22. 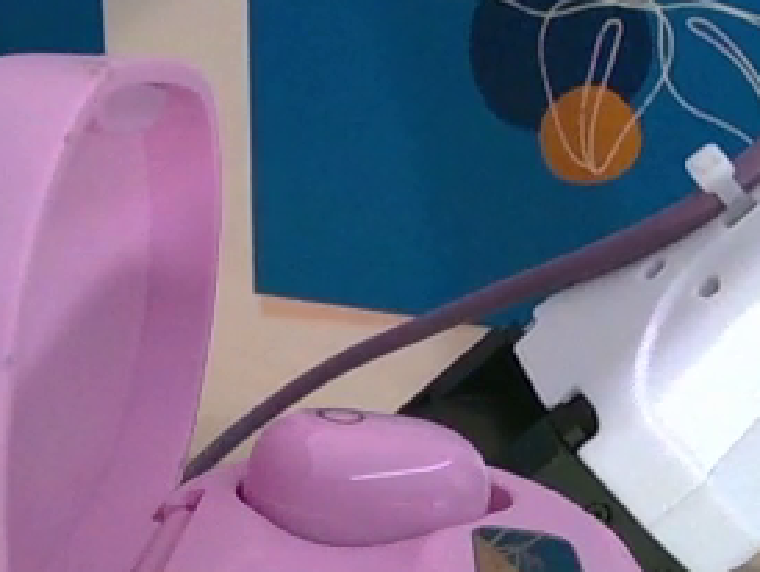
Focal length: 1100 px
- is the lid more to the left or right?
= left
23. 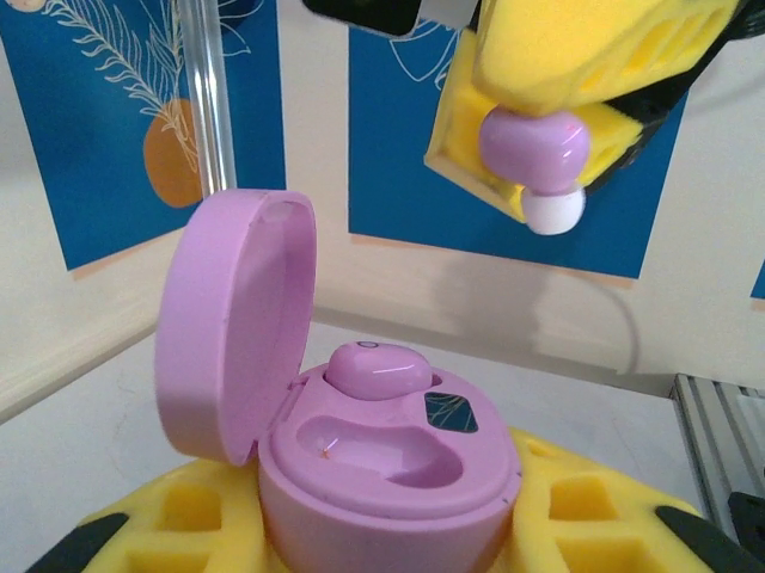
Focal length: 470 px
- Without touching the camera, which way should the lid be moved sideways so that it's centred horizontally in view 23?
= right
